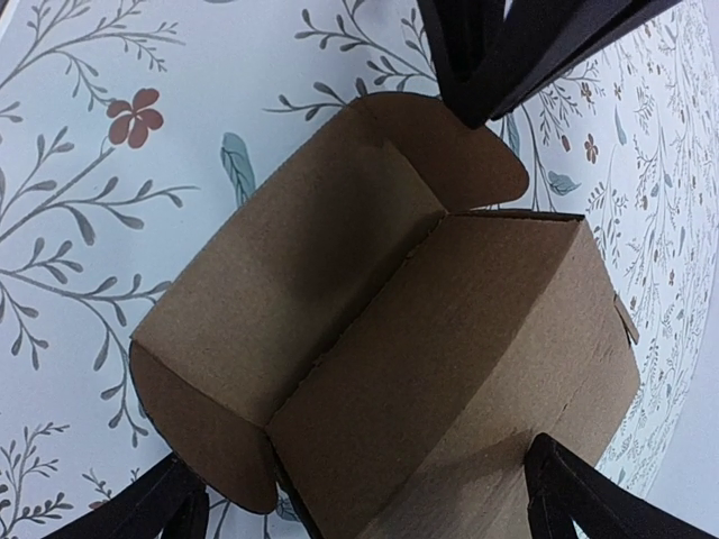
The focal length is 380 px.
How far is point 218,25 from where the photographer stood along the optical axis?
101 mm

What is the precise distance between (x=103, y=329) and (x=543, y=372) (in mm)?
126

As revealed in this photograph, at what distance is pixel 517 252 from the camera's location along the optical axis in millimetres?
101

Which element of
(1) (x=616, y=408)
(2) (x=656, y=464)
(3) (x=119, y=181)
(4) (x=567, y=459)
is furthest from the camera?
(2) (x=656, y=464)

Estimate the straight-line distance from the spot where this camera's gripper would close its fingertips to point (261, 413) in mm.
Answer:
43

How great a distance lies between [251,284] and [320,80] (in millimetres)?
71

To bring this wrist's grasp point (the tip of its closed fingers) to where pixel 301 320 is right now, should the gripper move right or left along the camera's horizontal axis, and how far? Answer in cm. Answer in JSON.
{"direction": "left", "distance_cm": 2.0}

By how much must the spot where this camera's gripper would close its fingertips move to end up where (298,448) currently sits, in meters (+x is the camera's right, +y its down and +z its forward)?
(-0.019, 0.000, 0.009)

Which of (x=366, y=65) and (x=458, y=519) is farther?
(x=366, y=65)

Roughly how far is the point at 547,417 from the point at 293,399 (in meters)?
0.08

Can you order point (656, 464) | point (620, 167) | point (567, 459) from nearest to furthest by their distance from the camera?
1. point (567, 459)
2. point (620, 167)
3. point (656, 464)

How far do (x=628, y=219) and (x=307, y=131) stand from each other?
9.04 inches

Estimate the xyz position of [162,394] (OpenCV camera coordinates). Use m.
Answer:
(-0.055, 0.035, 0.092)

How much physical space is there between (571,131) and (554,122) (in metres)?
0.02

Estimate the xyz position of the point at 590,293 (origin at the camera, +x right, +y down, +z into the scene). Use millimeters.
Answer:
(65, 8, 96)

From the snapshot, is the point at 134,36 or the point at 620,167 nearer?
the point at 134,36

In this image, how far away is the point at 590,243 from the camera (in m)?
0.09

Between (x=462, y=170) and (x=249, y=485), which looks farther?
(x=462, y=170)

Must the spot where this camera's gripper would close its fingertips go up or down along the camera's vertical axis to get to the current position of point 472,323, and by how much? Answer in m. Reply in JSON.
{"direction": "up", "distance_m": 0.038}

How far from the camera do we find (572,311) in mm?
92

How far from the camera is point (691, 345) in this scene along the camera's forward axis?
1.179 ft

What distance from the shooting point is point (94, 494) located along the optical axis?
9.8cm

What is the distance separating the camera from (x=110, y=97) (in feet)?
0.29

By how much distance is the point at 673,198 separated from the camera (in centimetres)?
26.9

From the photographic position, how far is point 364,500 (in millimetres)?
76

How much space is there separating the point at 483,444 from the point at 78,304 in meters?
0.12

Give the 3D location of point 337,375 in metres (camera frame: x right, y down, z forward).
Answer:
(-0.007, 0.033, 0.114)
